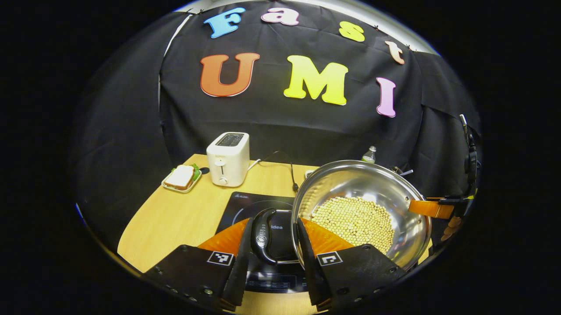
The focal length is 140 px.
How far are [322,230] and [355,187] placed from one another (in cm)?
16.8

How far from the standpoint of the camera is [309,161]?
31.58 inches

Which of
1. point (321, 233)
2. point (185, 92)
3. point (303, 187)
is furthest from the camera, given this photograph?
point (185, 92)

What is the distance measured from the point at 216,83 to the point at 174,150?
1.670 ft

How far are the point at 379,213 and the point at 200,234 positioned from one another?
42.2cm

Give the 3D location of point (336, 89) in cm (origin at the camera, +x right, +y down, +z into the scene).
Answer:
(30.5, -43.4, 61.8)

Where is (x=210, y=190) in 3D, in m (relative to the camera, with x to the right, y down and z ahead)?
(-0.248, 0.123, 0.450)

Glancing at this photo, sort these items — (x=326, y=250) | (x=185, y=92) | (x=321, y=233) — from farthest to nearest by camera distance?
(x=185, y=92)
(x=321, y=233)
(x=326, y=250)

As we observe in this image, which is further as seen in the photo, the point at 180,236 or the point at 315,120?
the point at 315,120

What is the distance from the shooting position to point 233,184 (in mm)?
475

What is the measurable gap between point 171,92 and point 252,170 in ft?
2.304

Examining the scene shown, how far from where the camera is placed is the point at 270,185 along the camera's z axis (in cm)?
52.9

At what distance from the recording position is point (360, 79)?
1.869 ft

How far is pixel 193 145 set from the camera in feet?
2.344

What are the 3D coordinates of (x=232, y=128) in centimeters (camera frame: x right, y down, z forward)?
(-25.1, -19.0, 69.3)

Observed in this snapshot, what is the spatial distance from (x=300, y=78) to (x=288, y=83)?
71 mm

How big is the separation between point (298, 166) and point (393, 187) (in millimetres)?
491

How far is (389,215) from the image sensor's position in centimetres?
19.4

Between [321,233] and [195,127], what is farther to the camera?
[195,127]

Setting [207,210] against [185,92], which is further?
[185,92]

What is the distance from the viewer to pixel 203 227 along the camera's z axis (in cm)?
30.0

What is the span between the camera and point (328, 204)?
218mm

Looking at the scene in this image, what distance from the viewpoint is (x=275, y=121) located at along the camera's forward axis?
698 millimetres
